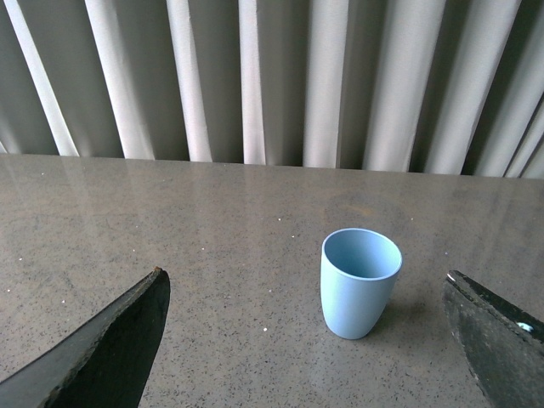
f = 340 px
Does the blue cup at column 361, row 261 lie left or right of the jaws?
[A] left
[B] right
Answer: B
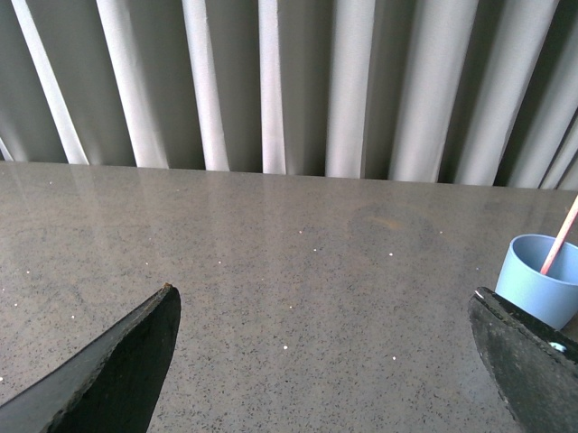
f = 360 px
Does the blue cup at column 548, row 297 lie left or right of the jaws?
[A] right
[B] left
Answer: A
